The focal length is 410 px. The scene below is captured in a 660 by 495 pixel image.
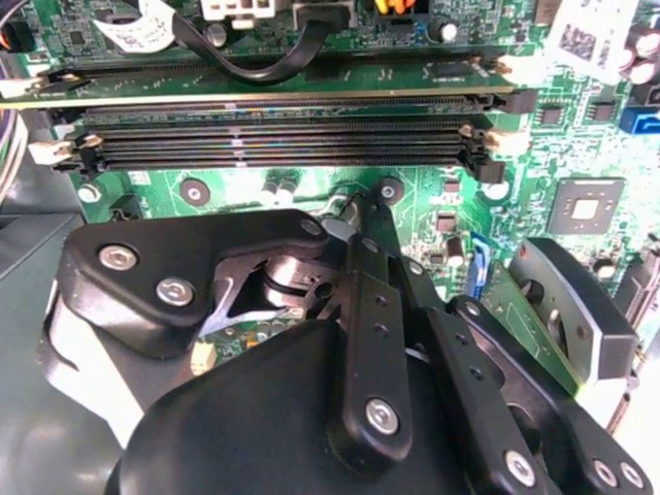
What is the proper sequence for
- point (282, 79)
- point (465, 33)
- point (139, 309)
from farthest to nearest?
point (465, 33), point (282, 79), point (139, 309)

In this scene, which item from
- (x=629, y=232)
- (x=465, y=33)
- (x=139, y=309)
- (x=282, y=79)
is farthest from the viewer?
(x=629, y=232)

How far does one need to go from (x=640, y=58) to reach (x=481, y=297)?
3.56 inches

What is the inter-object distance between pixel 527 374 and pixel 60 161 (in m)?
0.163

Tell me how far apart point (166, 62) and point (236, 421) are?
11.6 cm

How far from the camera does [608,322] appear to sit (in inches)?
3.90

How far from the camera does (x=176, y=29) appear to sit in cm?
11.0

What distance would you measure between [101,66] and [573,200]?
16.9 centimetres

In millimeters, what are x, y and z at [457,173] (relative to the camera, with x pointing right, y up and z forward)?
(46, 25, 145)

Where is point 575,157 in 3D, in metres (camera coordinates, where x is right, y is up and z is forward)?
(0.084, 0.030, 0.138)

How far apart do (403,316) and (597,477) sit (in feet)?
0.169

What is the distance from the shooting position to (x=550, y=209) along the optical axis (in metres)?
0.150

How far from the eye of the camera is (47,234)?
0.163 m

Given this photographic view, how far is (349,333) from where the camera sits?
82 mm

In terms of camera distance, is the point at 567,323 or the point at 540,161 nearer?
the point at 567,323

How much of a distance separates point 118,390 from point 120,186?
4.44 inches

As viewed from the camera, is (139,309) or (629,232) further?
(629,232)

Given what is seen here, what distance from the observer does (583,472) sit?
0.253 feet

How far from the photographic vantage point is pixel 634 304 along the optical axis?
15.8cm

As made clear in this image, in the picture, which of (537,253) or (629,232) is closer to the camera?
(537,253)

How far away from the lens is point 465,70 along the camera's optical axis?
0.350 feet

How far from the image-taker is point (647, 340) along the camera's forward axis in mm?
179

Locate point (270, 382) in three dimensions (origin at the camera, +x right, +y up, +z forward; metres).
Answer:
(-0.010, -0.024, 0.070)
